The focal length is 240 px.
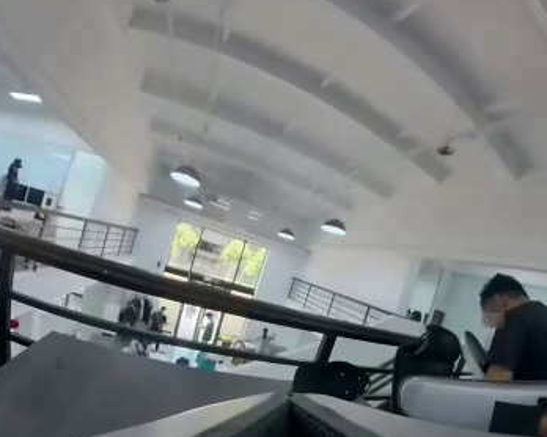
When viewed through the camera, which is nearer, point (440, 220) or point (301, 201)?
point (440, 220)

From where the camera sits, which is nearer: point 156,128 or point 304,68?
point 304,68

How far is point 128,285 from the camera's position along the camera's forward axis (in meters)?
0.76

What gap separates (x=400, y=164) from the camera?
14.192 feet

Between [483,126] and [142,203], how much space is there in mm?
7492

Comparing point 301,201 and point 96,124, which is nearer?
point 96,124

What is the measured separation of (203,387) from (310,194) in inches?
234.98

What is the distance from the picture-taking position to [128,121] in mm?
4301

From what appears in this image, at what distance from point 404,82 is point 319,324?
3.14 metres

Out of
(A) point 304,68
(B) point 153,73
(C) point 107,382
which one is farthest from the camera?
(B) point 153,73

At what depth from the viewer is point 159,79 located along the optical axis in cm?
407.1

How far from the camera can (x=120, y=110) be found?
3851mm

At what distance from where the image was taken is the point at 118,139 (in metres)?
4.26

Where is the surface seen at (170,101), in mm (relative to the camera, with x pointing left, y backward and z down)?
(1873, -4236, -2215)

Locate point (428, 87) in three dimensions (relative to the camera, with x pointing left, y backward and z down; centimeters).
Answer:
(-181.4, -253.0, -169.5)

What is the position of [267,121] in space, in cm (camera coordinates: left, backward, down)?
(11.4, -463.9, -187.1)

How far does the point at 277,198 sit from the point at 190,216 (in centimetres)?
249.9

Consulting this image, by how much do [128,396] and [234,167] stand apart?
634.4 centimetres

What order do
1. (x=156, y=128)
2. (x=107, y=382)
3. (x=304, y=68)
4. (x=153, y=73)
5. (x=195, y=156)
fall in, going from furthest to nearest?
(x=195, y=156) → (x=156, y=128) → (x=153, y=73) → (x=304, y=68) → (x=107, y=382)

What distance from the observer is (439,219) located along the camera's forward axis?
4.00m

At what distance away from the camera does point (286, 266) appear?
276.32 inches

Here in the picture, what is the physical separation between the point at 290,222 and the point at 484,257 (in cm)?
512.8

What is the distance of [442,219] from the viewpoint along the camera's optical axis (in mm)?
3940
